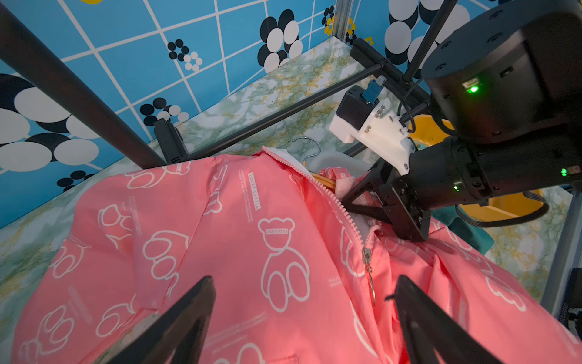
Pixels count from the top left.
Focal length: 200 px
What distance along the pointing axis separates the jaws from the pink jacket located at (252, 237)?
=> approximately 8.2 centimetres
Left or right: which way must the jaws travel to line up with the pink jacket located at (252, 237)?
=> left
